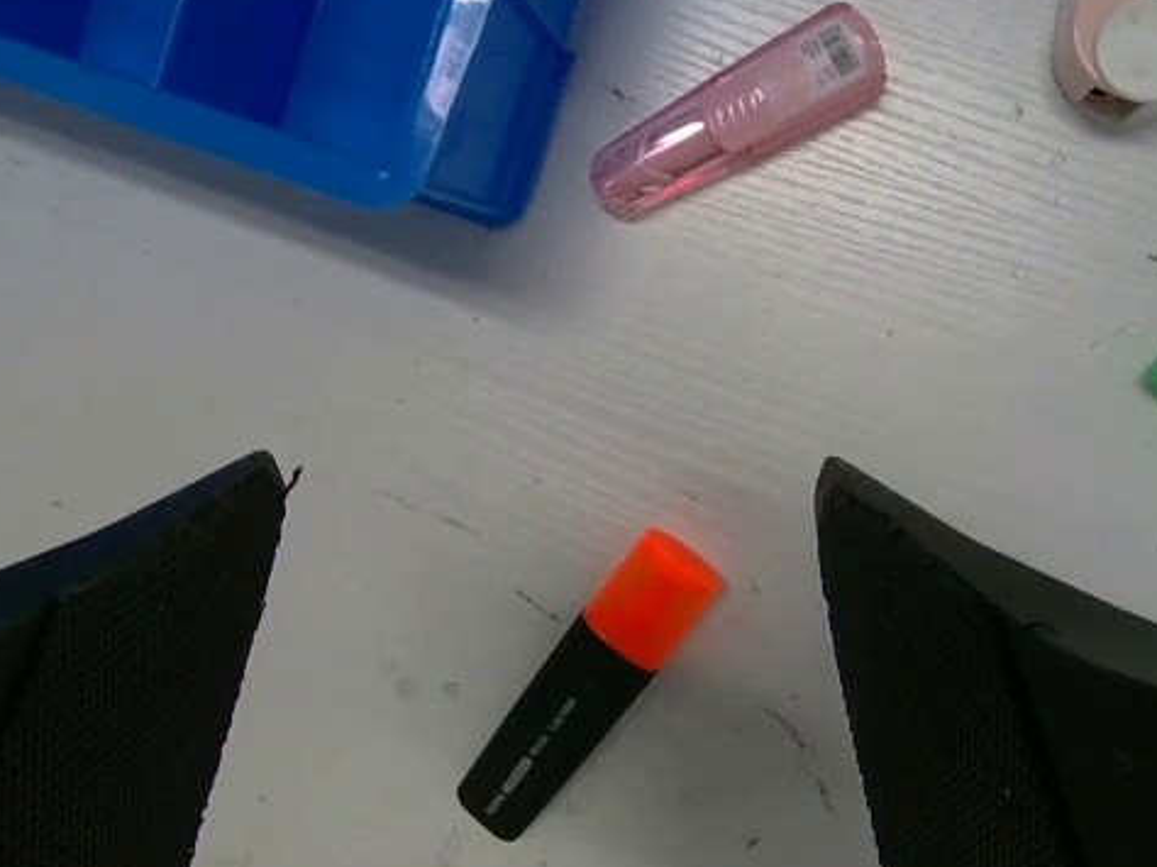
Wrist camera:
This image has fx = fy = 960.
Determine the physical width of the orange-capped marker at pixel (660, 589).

approx. 0.026m

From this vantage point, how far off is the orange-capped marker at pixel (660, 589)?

approx. 0.265m

